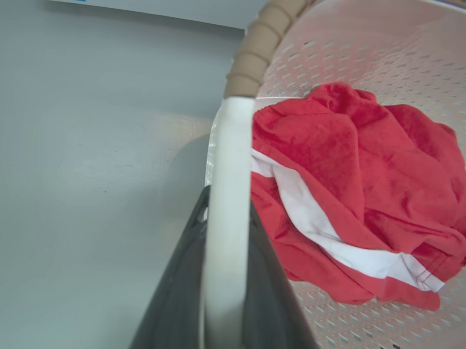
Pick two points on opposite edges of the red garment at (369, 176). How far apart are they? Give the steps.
True span ~ 15.0 cm
Endpoints: (360, 303), (376, 100)
Span in pixels = sqrt((376 - 360)**2 + (303 - 100)**2) = 204 px
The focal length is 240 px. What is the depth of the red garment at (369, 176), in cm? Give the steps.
Depth = focal length * true span / span in pixels = 240 * 15.0 / 204 = 17.6 cm
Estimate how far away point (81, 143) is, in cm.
19.1
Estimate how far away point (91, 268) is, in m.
0.200
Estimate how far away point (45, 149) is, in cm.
18.5
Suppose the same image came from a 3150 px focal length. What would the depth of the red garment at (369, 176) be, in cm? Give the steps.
Depth = focal length * true span / span in pixels = 3150 * 15.0 / 204 = 231.6 cm
